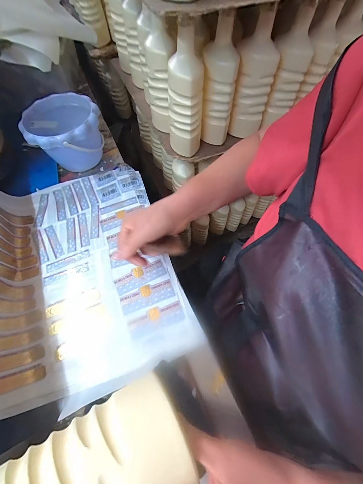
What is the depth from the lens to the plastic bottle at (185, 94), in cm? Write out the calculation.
Edge pixels: (186, 15), (185, 157)
Actual size parallel to the image plane ≈ 29.7 cm
Apparent size = √((186 - 185)² + (157 - 15)²) = 142 px
Focal length ≈ 200 px
Depth = focal length × actual size / apparent size = 200 × 29.7 / 142 = 41.8 cm
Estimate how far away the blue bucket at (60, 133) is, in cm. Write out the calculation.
Edge pixels: (20, 131), (100, 132)
Actual size parallel to the image plane ≈ 18.6 cm
Apparent size = √((100 - 20)² + (132 - 131)²) = 80 px
Depth = focal length × actual size / apparent size = 200 × 18.6 / 80 = 46.5 cm
